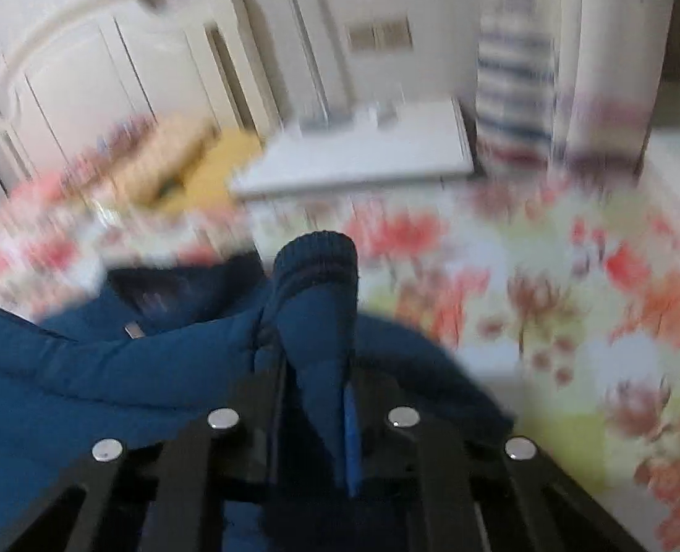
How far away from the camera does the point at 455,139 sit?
0.78 m

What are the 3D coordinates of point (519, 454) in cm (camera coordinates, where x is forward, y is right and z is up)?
(6.6, 3.7, -3.6)

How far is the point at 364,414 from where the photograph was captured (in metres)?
0.08

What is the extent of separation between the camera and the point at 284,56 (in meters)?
0.96

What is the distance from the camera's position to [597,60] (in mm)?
258

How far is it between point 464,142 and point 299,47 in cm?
55.3

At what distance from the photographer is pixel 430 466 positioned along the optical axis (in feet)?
0.21

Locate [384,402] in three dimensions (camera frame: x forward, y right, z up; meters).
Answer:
(0.086, 0.011, -0.030)

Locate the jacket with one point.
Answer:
(81, 376)

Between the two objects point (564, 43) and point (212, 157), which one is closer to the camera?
point (564, 43)

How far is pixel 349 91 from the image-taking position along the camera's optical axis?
1.02 meters

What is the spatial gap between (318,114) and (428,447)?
109.6 centimetres

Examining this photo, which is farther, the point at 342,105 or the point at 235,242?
the point at 342,105

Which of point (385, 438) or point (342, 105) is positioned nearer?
point (385, 438)

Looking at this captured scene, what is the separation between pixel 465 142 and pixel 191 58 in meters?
0.83

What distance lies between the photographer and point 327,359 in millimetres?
103

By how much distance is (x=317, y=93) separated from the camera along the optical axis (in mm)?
998

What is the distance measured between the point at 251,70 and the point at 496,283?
96.1 cm
